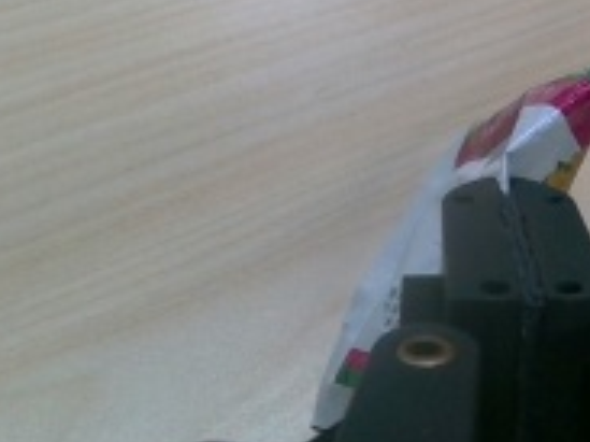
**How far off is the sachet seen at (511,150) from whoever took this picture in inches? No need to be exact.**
5 in.

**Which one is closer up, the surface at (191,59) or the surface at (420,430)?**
The surface at (420,430).

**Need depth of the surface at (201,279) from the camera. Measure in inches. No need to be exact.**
7 in.

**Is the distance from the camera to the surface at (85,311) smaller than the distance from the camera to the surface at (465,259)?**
No.

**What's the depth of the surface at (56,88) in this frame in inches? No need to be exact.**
8 in.

